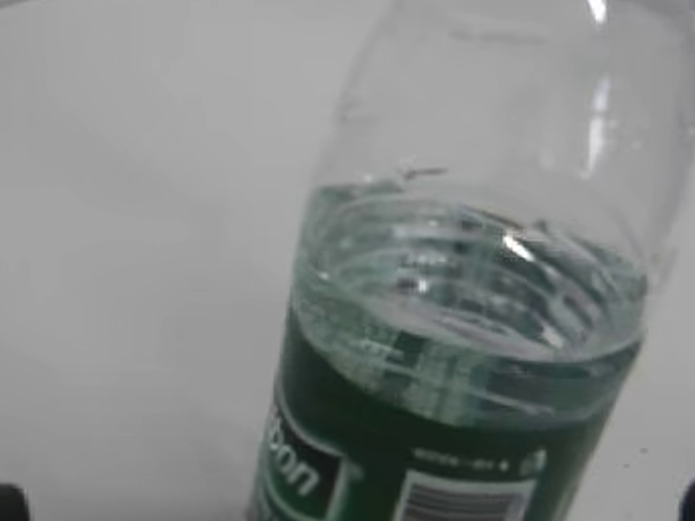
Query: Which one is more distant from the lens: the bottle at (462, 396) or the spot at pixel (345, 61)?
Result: the spot at pixel (345, 61)
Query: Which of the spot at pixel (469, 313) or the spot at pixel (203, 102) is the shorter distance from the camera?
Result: the spot at pixel (469, 313)
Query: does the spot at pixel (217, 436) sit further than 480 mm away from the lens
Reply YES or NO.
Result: NO
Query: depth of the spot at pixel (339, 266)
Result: around 152 mm
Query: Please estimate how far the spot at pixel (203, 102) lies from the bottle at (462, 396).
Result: around 293 mm
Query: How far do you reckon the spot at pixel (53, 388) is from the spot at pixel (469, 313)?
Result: around 145 mm
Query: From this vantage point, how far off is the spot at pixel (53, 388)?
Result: around 254 mm
